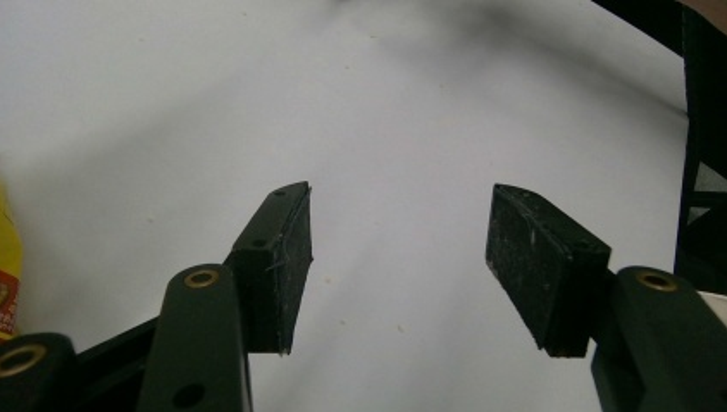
Measured from the camera, the point at 360,192 is 212 mm away.
The distance from the point at 360,192 to the point at 443,369 is 101 mm.
The point at 336,250 is at a depth of 192 mm.
Measured from the camera, the point at 386,111 is 246 mm away.
